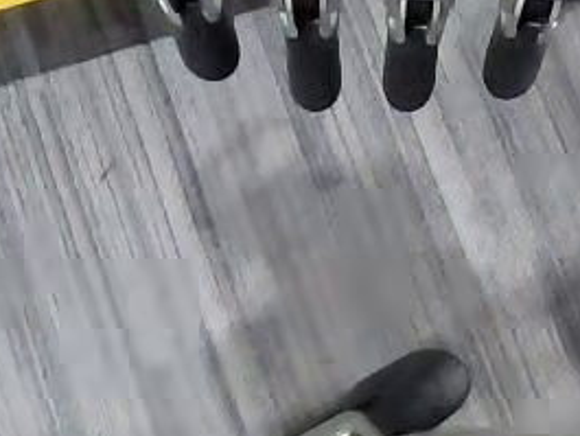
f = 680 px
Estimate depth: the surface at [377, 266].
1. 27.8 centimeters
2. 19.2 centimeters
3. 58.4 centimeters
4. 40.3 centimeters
3. 58.4 centimeters
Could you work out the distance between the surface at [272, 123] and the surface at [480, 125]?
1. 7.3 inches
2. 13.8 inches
1. 7.3 inches
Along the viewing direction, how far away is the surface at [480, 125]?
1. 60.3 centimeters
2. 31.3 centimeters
1. 60.3 centimeters
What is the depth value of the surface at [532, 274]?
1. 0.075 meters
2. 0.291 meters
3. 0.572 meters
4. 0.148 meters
3. 0.572 meters
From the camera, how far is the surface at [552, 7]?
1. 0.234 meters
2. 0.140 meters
2. 0.140 meters
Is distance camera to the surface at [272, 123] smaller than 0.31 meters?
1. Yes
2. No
2. No
